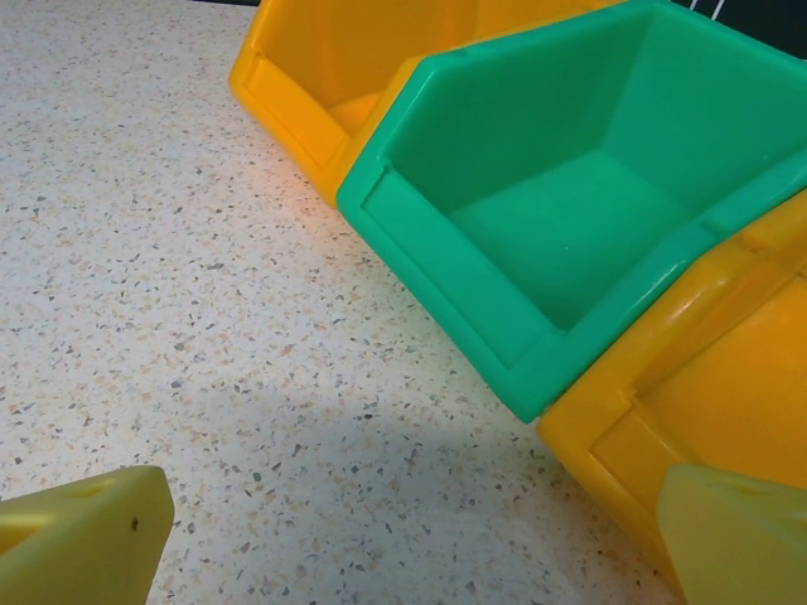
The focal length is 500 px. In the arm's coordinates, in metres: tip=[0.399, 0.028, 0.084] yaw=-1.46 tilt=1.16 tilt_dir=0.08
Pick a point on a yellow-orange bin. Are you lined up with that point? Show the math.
Yellow-orange bin: pixel (341, 62)
Where the gripper would land if it went straight down: (399, 577)
Offset right in the picture ≈ -0.036 m
Offset up in the picture ≈ 0.262 m
Picture right, in the arm's axes = (cos(yaw), sin(yaw)) = (cos(-1.46), sin(-1.46)) = (0.111, -0.994)
Picture up, in the arm's axes = (-sin(yaw), cos(yaw)) = (0.994, 0.111)
Move = offset right * picture right + offset up * picture up = -0.036 * (0.111, -0.994) + 0.262 * (0.994, 0.111) = (0.256, 0.065) m
Goal = tip + move = (0.399, 0.028) + (0.256, 0.065) = (0.655, 0.093) m
Distance to move = sqrt(0.256^2 + 0.065^2) = 0.264 m
Lined up (within 0.02 m)? 0.264 >= 0.02, so no
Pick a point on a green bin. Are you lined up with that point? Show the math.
Green bin: pixel (569, 214)
Where the gripper would land if it went straight down: (399, 577)
Offset right in the picture ≈ 0.085 m
Offset up in the picture ≈ 0.163 m
Picture right, in the arm's axes = (cos(yaw), sin(yaw)) = (cos(-1.46), sin(-1.46)) = (0.111, -0.994)
Picture up, in the arm's axes = (-sin(yaw), cos(yaw)) = (0.994, 0.111)
Move = offset right * picture right + offset up * picture up = 0.085 * (0.111, -0.994) + 0.163 * (0.994, 0.111) = (0.171, -0.066) m
Goal = tip + move = (0.399, 0.028) + (0.171, -0.066) = (0.570, -0.038) m
Distance to move = sqrt(0.171^2 + (-0.066)^2) = 0.183 m
Lined up (within 0.02 m)? 0.183 >= 0.02, so no
